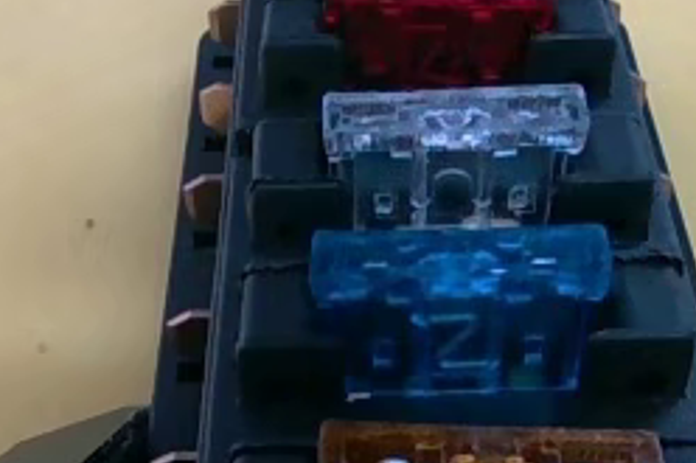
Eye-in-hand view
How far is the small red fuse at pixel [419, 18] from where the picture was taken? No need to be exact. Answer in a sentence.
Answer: From the viewpoint of this photo, the small red fuse at pixel [419, 18] is 4 inches away.
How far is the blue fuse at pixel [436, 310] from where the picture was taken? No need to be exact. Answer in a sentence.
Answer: From the viewpoint of this photo, the blue fuse at pixel [436, 310] is 3 inches away.
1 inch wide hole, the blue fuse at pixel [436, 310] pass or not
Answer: Yes.
